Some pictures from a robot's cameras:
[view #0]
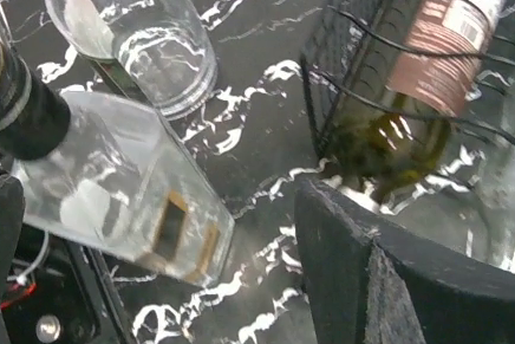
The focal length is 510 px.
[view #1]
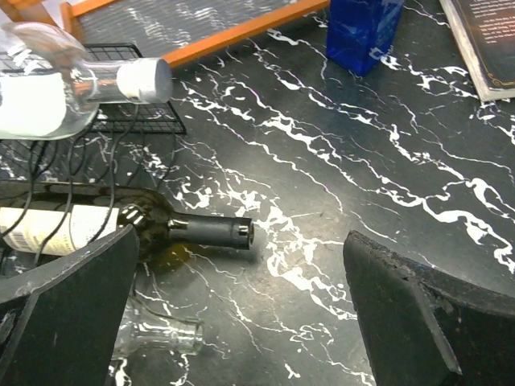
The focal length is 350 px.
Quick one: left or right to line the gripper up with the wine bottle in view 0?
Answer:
right
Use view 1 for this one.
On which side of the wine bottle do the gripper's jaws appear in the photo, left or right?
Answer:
right
